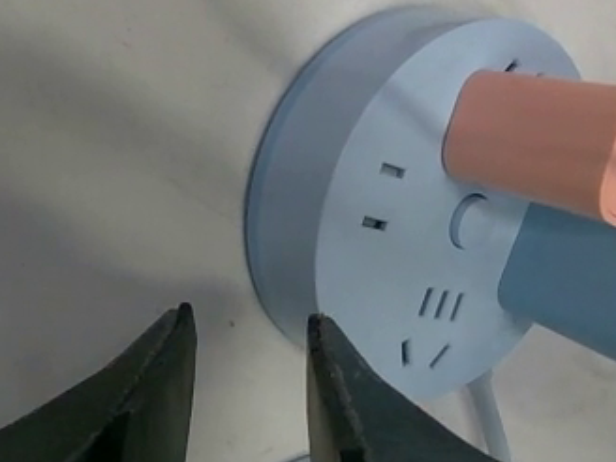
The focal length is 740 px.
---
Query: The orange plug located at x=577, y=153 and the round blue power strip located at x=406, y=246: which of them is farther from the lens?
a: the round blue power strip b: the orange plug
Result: a
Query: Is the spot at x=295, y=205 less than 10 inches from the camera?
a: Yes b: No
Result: a
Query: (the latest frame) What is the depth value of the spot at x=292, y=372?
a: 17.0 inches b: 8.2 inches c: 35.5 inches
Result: b
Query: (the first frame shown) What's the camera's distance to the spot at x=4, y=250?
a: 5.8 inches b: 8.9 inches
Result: a
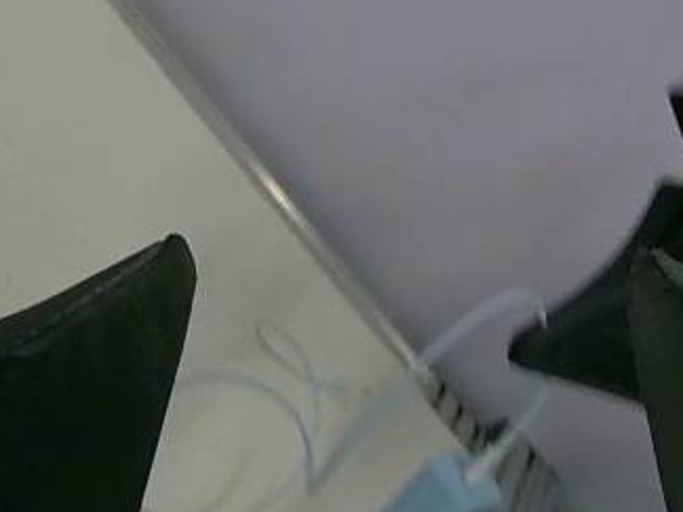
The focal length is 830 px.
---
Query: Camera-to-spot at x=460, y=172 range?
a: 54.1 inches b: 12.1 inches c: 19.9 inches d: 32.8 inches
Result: d
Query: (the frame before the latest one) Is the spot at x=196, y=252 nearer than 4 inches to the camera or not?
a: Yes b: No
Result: b
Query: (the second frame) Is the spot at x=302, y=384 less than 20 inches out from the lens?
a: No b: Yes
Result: a
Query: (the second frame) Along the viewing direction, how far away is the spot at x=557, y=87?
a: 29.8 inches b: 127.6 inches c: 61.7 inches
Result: a
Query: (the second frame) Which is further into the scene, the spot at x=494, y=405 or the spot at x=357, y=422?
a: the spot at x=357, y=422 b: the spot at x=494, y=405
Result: b
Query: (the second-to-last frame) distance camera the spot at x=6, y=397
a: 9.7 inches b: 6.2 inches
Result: b
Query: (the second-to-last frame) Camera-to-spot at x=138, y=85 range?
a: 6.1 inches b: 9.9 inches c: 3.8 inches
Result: a
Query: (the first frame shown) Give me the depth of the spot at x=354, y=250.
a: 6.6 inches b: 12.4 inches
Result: a
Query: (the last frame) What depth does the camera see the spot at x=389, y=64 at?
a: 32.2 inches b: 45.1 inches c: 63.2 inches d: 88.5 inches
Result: a
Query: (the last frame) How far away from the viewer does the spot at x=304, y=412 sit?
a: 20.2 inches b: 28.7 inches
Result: b
